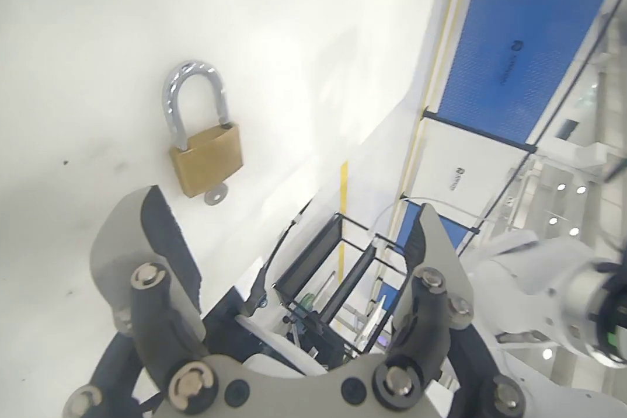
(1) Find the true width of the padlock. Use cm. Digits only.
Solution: 4.2
